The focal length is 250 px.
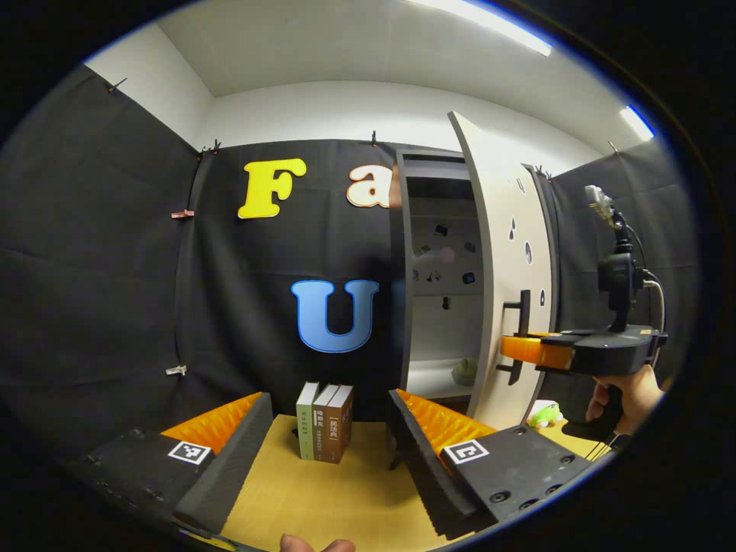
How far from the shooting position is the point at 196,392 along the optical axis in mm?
735

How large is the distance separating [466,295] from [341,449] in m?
0.68

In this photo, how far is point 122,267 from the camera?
18.03 inches

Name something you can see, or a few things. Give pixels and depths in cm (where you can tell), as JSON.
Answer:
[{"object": "wooden table", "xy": [330, 491]}, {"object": "cabinet", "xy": [435, 284], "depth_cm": 80.8}]

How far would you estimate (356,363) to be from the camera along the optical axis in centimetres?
88.5

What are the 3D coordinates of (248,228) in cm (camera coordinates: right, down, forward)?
(-47.1, -22.2, 88.1)

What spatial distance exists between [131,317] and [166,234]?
1.262ft

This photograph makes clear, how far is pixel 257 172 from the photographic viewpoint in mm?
900

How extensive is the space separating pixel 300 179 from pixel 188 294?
71.3 cm

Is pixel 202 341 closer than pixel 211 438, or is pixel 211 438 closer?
pixel 211 438

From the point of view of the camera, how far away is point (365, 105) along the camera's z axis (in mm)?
1032

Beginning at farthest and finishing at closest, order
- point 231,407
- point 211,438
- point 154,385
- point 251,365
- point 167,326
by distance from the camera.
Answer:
point 251,365 → point 167,326 → point 154,385 → point 231,407 → point 211,438

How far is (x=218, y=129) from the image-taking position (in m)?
0.95

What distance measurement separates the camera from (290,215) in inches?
35.77

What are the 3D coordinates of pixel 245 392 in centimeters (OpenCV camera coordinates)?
(-48.4, 55.1, 81.5)

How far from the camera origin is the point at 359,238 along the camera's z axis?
0.94 metres

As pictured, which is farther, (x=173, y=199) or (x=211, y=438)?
(x=173, y=199)

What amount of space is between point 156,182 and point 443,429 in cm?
104.0
